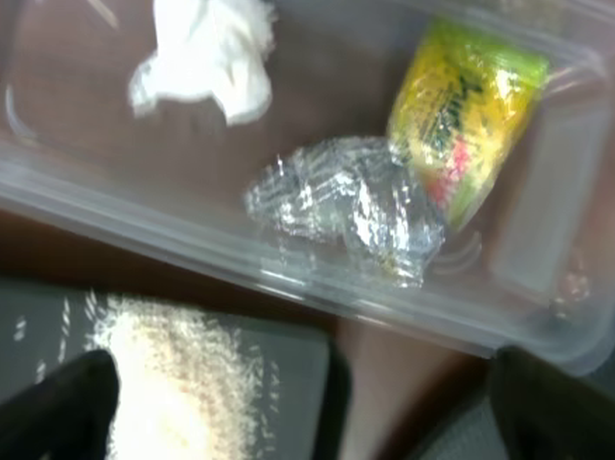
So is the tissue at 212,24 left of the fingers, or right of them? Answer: Left, as far as I can tell.
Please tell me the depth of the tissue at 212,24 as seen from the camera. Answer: It's roughly 22 cm from the lens.
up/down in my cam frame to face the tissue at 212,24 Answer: Move the hand up.
